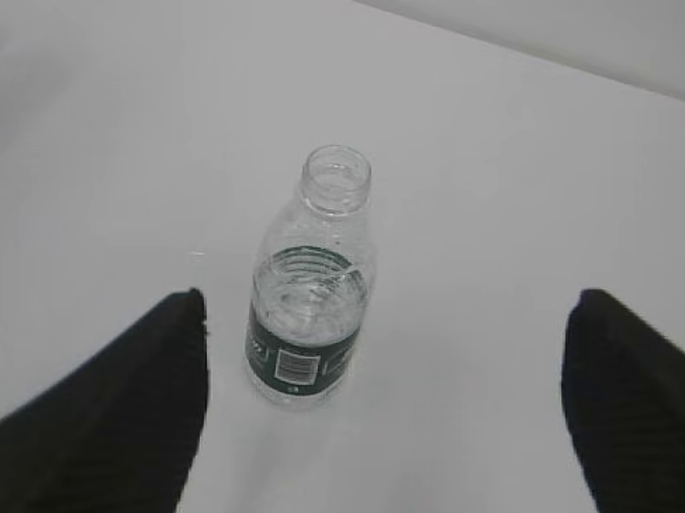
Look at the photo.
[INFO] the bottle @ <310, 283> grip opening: 6 cm
